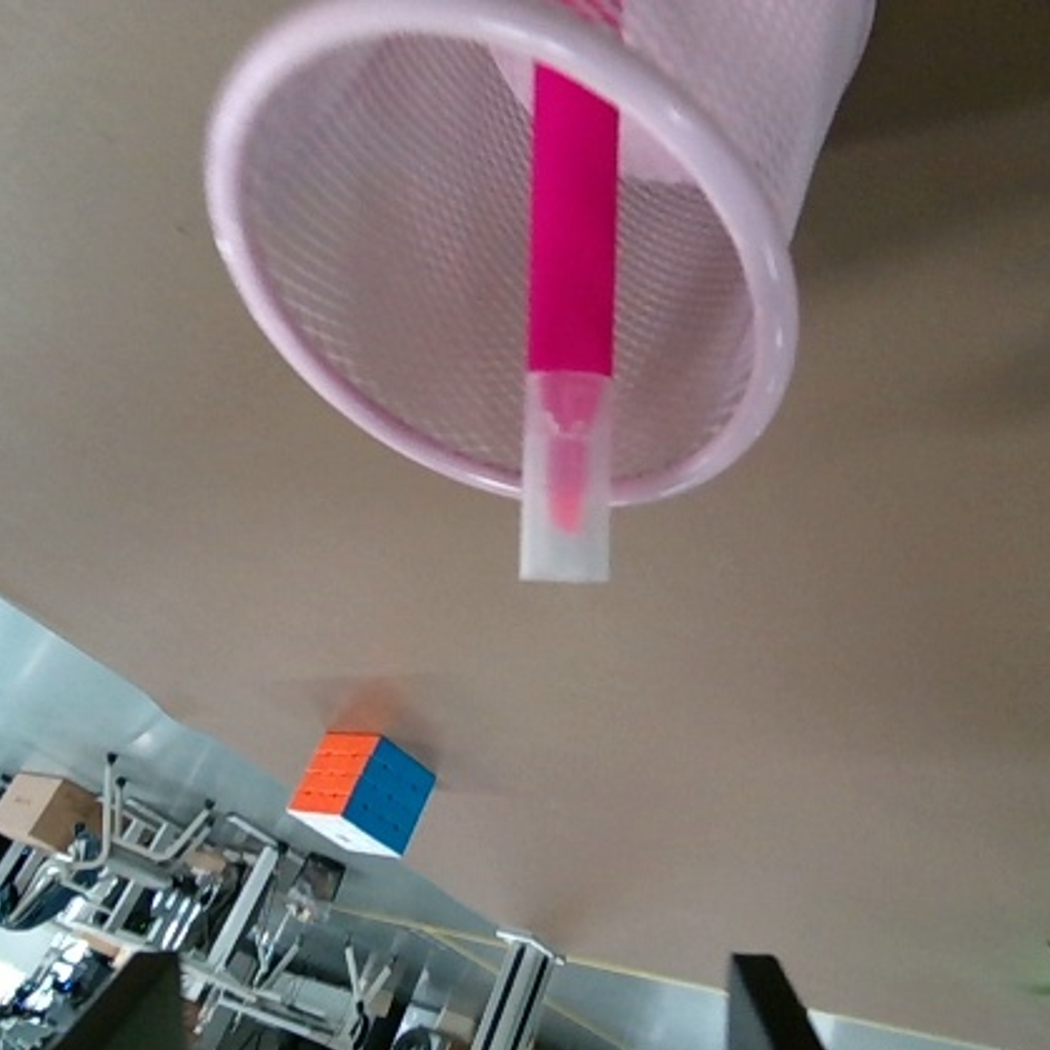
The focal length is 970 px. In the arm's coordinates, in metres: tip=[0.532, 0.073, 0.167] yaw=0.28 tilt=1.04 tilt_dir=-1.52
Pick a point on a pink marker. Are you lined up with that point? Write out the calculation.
Pink marker: pixel (570, 226)
Where the gripper would land if it went straight down: (717, 287)
Offset right in the picture: about -0.018 m
Offset up in the picture: about 0.068 m
Picture right, in the arm's axes = (cos(yaw), sin(yaw)) = (cos(0.28), sin(0.28)) = (0.961, 0.276)
Picture up, in the arm's axes = (-sin(yaw), cos(yaw)) = (-0.276, 0.961)
Move = offset right * picture right + offset up * picture up = -0.018 * (0.961, 0.276) + 0.068 * (-0.276, 0.961) = (-0.036, 0.060) m
Target = tip + move = (0.532, 0.073) + (-0.036, 0.060) = (0.496, 0.133) m
Distance to move = sqrt((-0.036)^2 + 0.060^2) = 0.070 m
Lined up (within 0.02 m)? 0.070 >= 0.02, so no
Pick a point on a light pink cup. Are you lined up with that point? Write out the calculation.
Light pink cup: pixel (364, 327)
Where the gripper would land if it went straight down: (717, 287)
Offset right in the picture: about -0.053 m
Offset up in the picture: about 0.043 m, ignoring height (the point only appears below the landing spot because of the viewpoint)
Picture right, in the arm's axes = (cos(yaw), sin(yaw)) = (cos(0.28), sin(0.28)) = (0.961, 0.276)
Picture up, in the arm's axes = (-sin(yaw), cos(yaw)) = (-0.276, 0.961)
Move = offset right * picture right + offset up * picture up = -0.053 * (0.961, 0.276) + 0.043 * (-0.276, 0.961) = (-0.063, 0.027) m
Target = tip + move = (0.532, 0.073) + (-0.063, 0.027) = (0.469, 0.100) m
Distance to move = sqrt((-0.063)^2 + 0.027^2) = 0.069 m
Lined up (within 0.02 m)? 0.069 >= 0.02, so no
